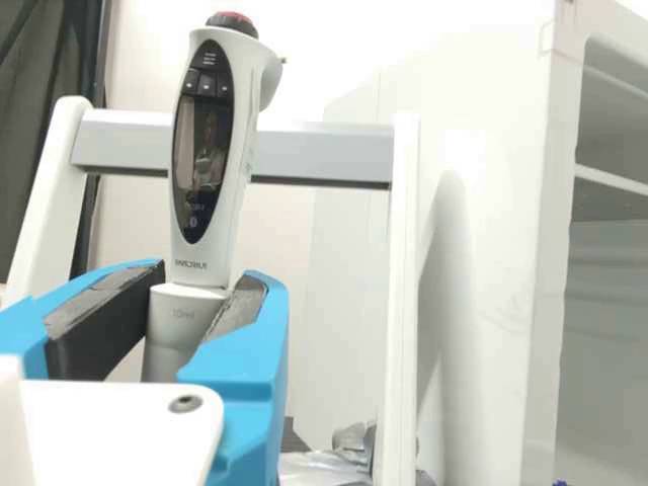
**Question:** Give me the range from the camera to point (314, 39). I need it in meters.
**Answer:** 1.109 m.

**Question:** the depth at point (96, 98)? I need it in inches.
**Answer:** 45.1 in.

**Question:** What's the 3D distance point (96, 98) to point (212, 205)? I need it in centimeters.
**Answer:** 122.0 cm.

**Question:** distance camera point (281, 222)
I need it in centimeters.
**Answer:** 115.5 cm.

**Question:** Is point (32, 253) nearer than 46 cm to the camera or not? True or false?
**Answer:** True.

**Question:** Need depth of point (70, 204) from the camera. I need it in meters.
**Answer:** 0.348 m.

